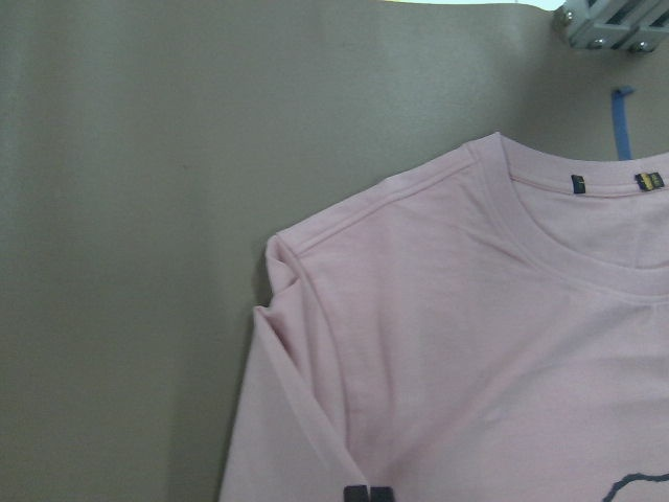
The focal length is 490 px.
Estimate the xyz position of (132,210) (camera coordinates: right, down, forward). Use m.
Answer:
(-0.109, -0.023, 0.261)

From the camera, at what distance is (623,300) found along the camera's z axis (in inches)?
11.59

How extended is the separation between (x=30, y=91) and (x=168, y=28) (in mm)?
85

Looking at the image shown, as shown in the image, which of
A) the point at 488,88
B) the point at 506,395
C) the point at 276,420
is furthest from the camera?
the point at 488,88

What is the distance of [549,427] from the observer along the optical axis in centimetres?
27.0

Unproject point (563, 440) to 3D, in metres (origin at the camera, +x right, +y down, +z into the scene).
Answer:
(0.127, 0.104, 0.269)

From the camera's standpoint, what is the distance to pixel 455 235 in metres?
0.288

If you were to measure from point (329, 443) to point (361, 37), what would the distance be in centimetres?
24.1

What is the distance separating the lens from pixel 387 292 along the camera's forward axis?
0.274 metres

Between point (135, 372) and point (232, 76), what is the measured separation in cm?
17.5

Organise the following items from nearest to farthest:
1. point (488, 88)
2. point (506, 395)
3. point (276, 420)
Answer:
point (276, 420), point (506, 395), point (488, 88)

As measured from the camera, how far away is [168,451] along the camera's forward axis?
0.238 m

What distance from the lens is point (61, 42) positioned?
10.85 inches

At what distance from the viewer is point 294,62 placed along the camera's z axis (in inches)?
11.67

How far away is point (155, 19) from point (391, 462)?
285mm

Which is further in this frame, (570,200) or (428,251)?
(570,200)

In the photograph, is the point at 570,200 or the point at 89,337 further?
the point at 570,200

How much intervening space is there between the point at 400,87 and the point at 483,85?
0.056 metres

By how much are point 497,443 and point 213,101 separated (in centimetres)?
24.9

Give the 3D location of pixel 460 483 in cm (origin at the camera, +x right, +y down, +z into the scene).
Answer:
(6.6, 12.1, 25.6)

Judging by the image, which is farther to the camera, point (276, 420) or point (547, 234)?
point (547, 234)

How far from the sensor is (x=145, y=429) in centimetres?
23.9

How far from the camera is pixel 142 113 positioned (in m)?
0.274
